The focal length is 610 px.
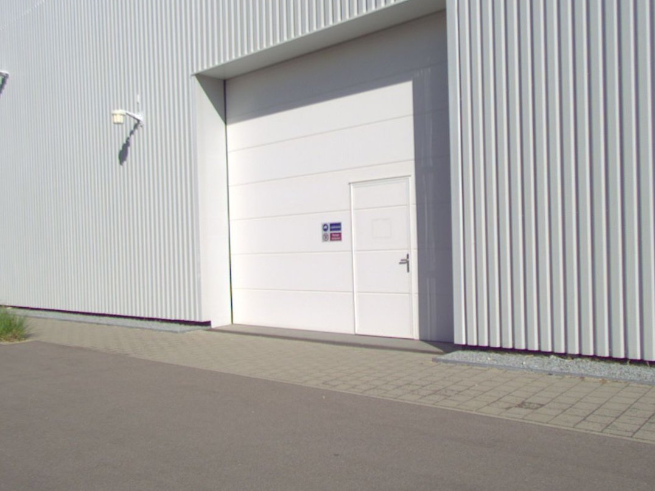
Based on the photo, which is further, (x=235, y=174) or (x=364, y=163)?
(x=235, y=174)

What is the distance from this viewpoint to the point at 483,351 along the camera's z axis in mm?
7284

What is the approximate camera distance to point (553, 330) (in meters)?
6.54

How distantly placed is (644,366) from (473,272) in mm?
2044

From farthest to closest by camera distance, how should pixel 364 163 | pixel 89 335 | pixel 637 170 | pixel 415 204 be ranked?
pixel 89 335 → pixel 364 163 → pixel 415 204 → pixel 637 170

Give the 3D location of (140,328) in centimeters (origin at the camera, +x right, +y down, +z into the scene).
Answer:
(-340, 147, 1105)

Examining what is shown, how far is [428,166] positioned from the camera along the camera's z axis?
830 cm

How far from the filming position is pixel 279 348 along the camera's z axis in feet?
28.0

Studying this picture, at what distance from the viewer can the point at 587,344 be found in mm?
6329

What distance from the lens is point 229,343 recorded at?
9.00 m

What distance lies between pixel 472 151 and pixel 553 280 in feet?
5.67

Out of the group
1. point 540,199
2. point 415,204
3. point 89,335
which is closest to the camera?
point 540,199

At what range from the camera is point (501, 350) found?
7075mm

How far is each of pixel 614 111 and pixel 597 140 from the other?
12.2 inches

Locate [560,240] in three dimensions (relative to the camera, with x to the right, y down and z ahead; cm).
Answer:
(250, -5, 648)

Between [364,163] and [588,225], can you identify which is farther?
[364,163]

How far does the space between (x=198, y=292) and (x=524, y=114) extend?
628cm

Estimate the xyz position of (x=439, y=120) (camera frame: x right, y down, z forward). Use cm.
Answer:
(150, -163, 820)

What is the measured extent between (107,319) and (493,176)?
9070 millimetres

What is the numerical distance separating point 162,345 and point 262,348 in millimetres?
1728

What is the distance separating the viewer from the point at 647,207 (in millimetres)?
5915

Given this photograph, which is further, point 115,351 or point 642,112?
point 115,351

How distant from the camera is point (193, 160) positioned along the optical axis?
10.6m
